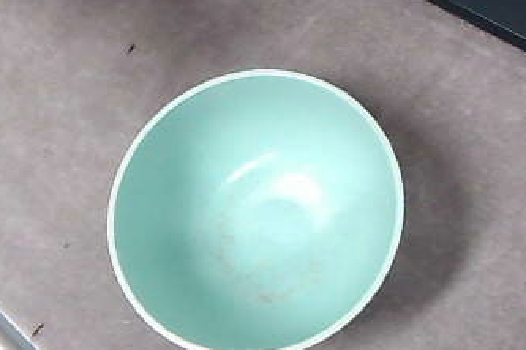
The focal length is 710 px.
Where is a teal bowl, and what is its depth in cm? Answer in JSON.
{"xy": [258, 197], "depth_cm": 33.7}
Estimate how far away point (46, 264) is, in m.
0.371
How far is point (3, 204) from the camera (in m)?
0.389
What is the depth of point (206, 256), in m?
0.337
